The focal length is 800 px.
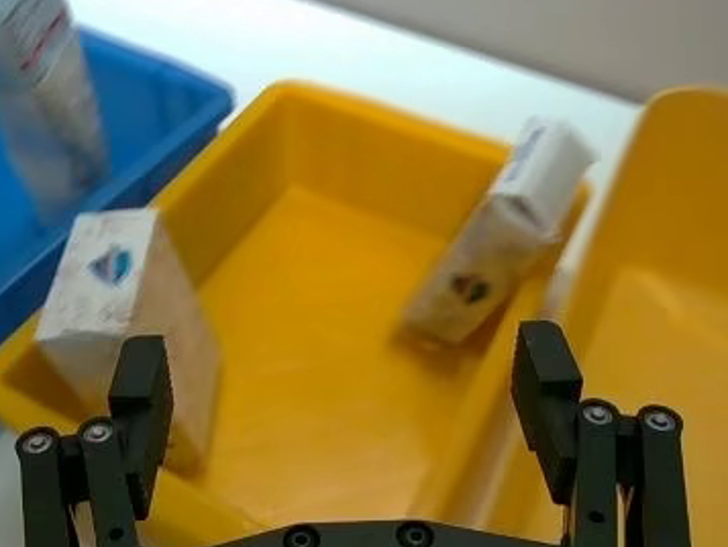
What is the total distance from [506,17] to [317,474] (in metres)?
0.35

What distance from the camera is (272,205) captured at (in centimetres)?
45.5

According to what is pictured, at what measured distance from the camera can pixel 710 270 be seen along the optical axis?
0.42 metres

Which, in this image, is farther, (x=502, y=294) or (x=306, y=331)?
(x=306, y=331)

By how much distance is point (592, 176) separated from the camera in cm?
50.4

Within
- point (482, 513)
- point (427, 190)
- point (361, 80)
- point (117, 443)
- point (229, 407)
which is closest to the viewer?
point (117, 443)

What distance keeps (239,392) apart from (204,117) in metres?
0.14

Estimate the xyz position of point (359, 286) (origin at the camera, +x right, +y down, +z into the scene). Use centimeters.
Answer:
(-0.3, 0.7, 42.3)

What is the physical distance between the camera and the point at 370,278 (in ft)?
1.40

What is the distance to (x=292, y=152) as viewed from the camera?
445 mm

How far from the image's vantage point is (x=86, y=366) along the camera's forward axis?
0.915 feet

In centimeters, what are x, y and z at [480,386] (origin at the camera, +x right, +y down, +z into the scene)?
(4.4, 4.3, 31.0)

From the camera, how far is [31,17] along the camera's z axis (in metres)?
0.33

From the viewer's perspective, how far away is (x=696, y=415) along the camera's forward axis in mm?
383

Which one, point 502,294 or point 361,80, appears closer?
point 502,294

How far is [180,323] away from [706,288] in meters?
0.27

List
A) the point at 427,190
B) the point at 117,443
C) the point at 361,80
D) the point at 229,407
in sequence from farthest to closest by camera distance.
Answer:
the point at 361,80, the point at 427,190, the point at 229,407, the point at 117,443

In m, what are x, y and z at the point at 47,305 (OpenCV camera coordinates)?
(-0.110, 0.011, 0.273)

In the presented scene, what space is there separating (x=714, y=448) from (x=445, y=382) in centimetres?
12.4

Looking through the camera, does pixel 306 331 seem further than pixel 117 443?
Yes

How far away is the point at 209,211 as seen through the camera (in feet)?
1.30

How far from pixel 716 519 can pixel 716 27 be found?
0.971 ft

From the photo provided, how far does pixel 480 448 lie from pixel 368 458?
0.07 metres
